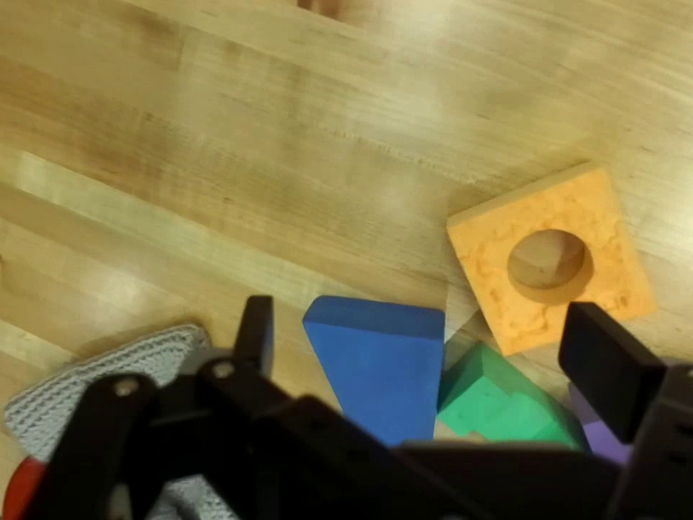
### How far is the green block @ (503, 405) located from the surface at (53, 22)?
Around 32.9 centimeters.

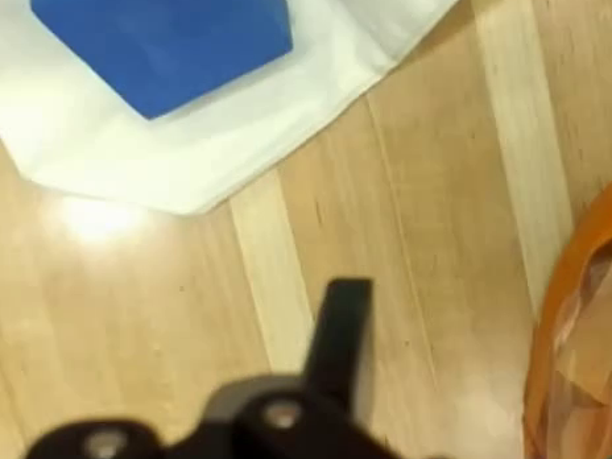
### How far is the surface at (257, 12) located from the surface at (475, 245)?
Around 14.5 centimeters.

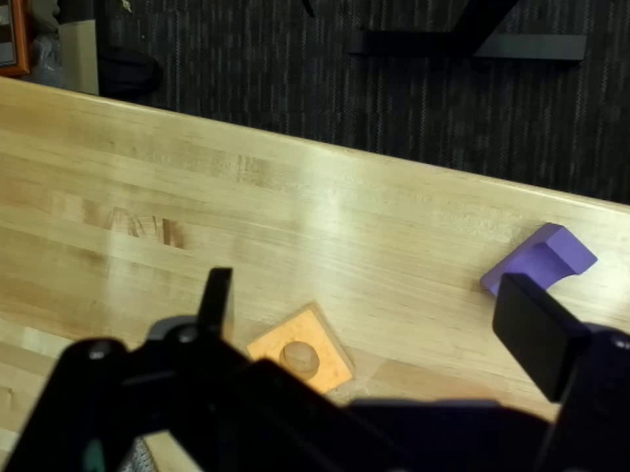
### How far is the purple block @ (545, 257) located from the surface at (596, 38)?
Around 110.3 centimeters.

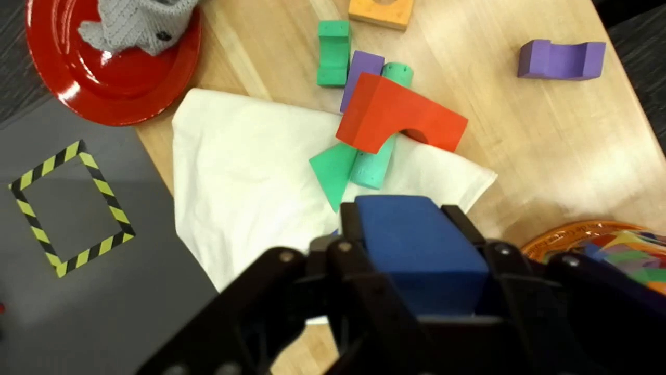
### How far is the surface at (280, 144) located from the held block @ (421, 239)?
Around 37.9 centimeters.

